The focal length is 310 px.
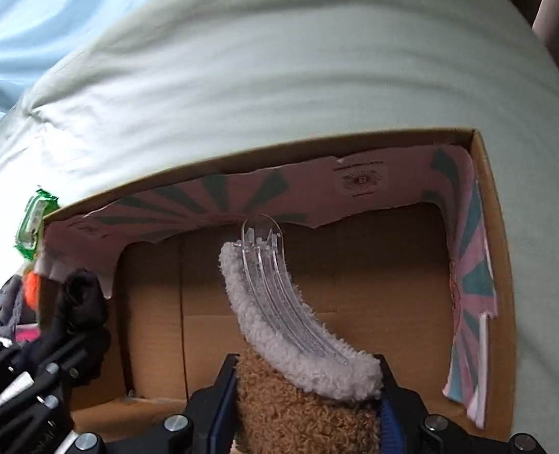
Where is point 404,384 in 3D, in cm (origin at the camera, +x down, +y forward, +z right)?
(10.1, 17.3, 8.1)

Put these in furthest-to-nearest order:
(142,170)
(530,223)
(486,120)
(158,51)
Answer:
(158,51), (142,170), (486,120), (530,223)

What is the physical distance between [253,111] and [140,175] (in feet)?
0.433

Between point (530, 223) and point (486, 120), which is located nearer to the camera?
point (530, 223)

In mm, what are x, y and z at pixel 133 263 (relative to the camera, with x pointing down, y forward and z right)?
(29, 269, -137)

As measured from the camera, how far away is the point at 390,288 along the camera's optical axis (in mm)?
191

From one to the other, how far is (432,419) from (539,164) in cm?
22.0

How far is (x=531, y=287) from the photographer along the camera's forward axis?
6.38 inches

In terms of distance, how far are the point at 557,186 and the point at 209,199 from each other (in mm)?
254

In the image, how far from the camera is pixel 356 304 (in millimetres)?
198

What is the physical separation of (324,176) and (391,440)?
126mm

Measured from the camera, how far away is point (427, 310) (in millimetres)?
179

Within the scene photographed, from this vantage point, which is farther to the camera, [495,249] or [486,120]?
[486,120]

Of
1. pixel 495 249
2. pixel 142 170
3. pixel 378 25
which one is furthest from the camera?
pixel 142 170

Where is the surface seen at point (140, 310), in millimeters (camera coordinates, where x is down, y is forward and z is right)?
(71, 259, -129)

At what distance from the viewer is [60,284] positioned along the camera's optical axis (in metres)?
0.211

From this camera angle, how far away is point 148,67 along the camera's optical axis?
0.339 meters

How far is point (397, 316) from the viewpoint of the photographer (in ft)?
0.610

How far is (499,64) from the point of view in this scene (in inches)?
7.85

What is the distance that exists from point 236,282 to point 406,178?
0.105 m

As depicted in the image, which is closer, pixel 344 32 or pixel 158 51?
pixel 344 32

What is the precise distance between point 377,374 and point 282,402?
0.032 metres

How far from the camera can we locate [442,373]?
16.5cm
